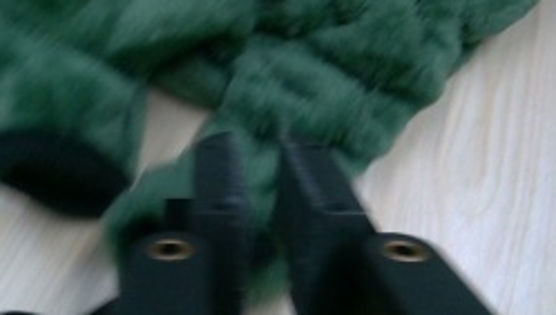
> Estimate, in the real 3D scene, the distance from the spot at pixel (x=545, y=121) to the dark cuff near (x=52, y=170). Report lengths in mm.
The actual distance between the spot at pixel (x=545, y=121) and the dark cuff near (x=52, y=170) is close to 195 millimeters.
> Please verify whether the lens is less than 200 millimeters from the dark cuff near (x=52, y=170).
Yes
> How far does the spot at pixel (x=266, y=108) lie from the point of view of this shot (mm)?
The camera sees the spot at pixel (x=266, y=108) at a depth of 173 millimeters.
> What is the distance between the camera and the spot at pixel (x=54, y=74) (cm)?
In this image, the depth of the spot at pixel (x=54, y=74) is roughly 15.3 centimeters.
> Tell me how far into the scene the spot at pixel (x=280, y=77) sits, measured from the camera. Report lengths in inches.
Relative to the camera, the spot at pixel (x=280, y=77) sits at a depth of 7.1 inches.
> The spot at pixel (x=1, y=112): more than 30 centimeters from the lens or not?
No
